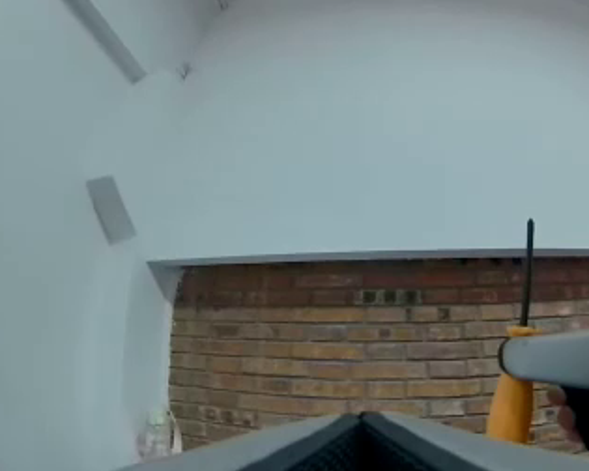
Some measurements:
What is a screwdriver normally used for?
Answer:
Turning screws
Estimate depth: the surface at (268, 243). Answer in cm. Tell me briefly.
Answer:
It's roughly 86.3 cm from the lens.
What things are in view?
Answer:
Screwdriver, gripper, brick wall, white walls, part of a hand
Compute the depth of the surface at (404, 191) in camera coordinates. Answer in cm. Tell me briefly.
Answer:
Roughly 79.8 cm from the viewpoint.
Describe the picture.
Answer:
A gripper is in front of a brick wall with white-painted surfaces around it, and a screwdriver with an orange-yellow handle stands upright at the right.
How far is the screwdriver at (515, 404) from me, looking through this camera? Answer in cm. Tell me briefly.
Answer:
Its depth is about 11.5 cm.
